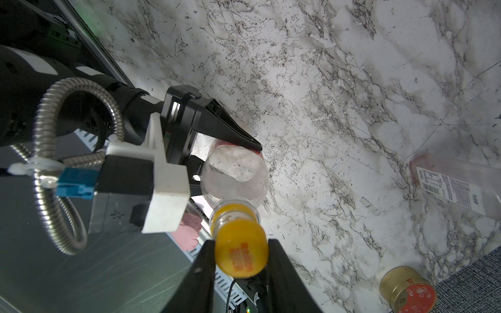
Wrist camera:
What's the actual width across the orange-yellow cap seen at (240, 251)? Roughly 2.6 cm
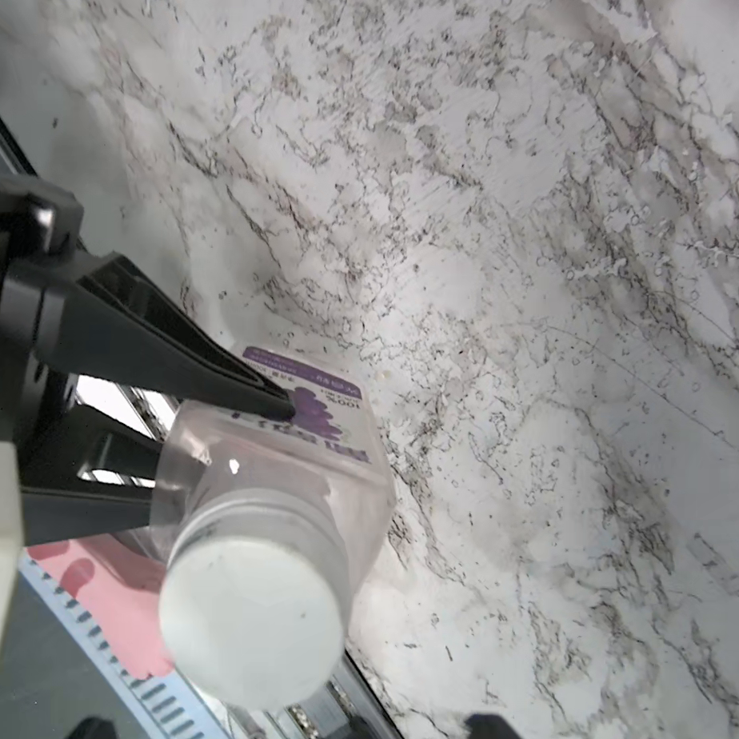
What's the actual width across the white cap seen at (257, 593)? Roughly 4.2 cm
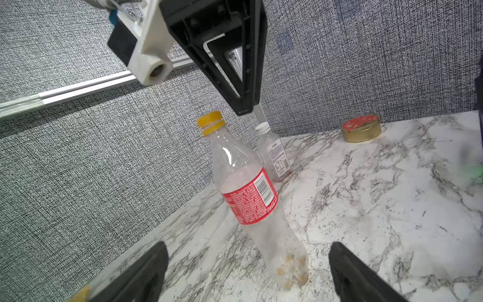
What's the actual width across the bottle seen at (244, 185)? Roughly 5.4 cm
